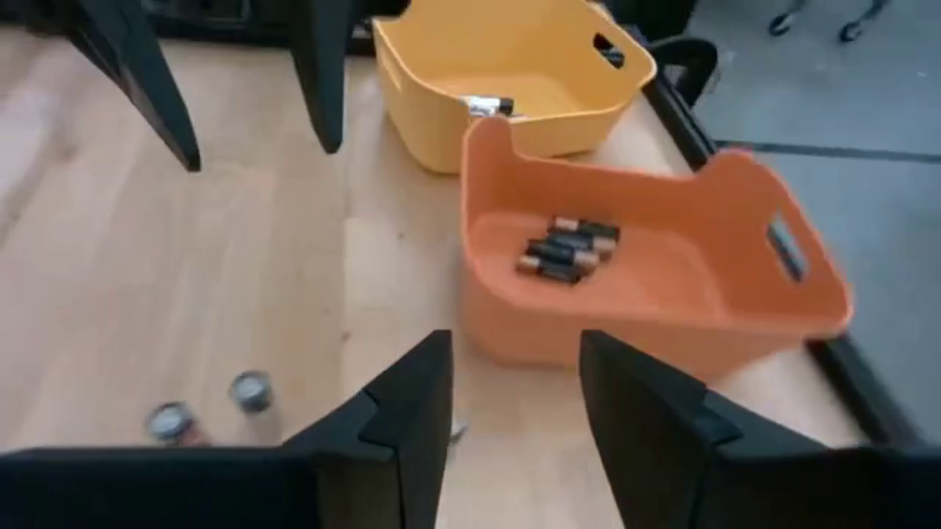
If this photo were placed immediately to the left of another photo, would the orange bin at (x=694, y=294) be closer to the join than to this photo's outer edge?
yes
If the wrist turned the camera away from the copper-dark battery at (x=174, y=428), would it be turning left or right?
right
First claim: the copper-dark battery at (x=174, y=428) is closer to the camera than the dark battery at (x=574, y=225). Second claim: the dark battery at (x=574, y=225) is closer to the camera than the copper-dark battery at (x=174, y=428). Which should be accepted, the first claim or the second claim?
the first claim
